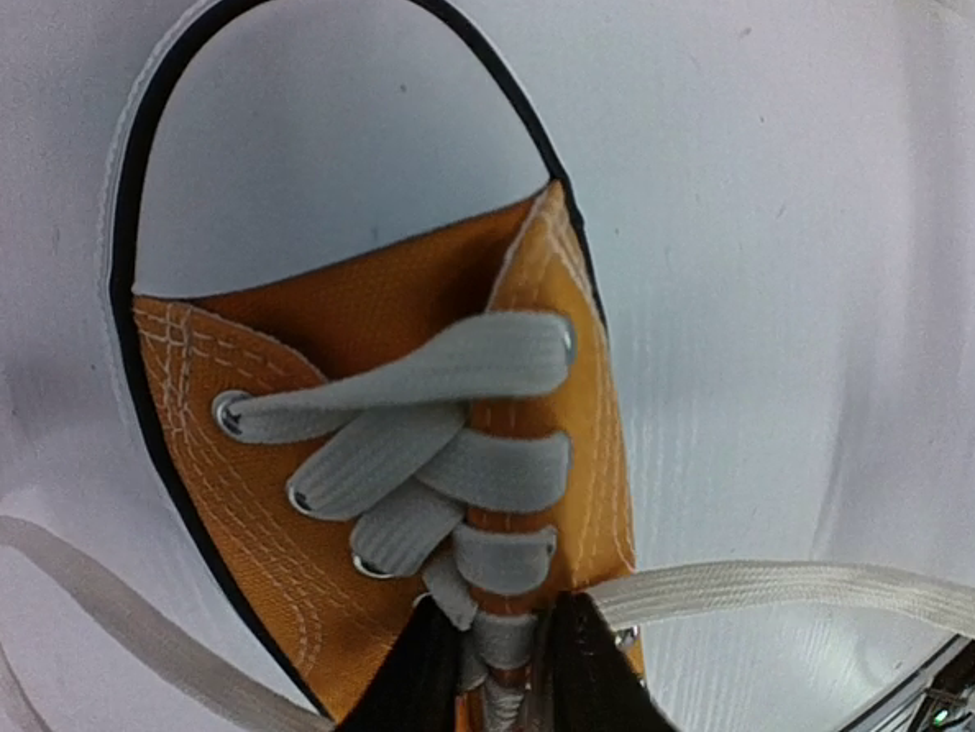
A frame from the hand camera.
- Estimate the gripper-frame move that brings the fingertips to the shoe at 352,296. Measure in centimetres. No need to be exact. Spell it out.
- Two centimetres left / six centimetres up / zero centimetres forward
